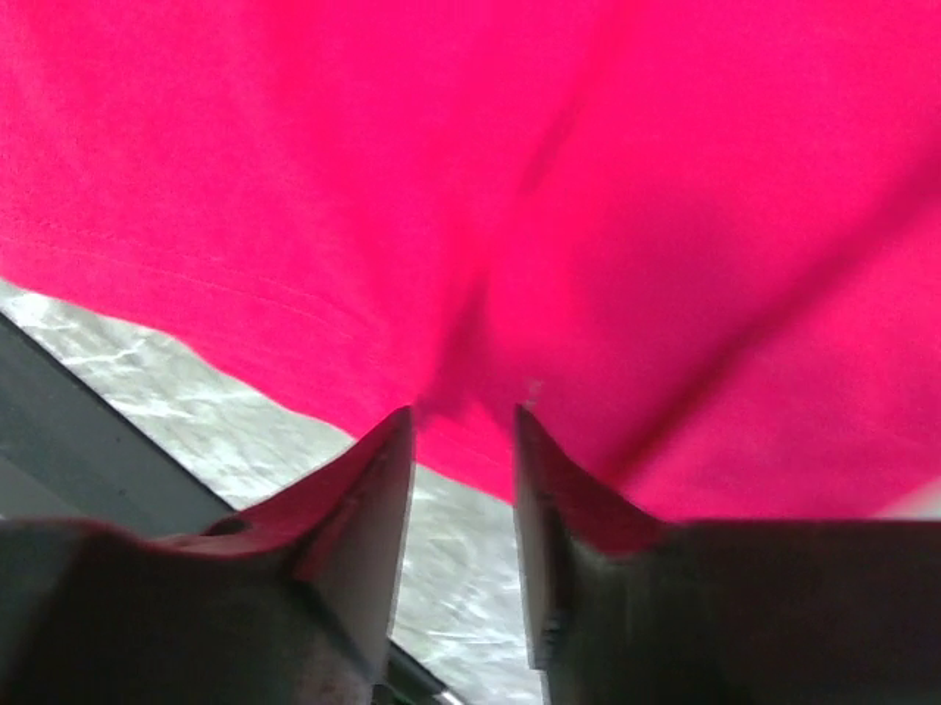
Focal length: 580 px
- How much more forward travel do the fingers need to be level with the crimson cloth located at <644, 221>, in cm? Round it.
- Looks like 3cm.
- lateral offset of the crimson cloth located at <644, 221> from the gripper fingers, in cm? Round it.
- Something like 4cm to the right.
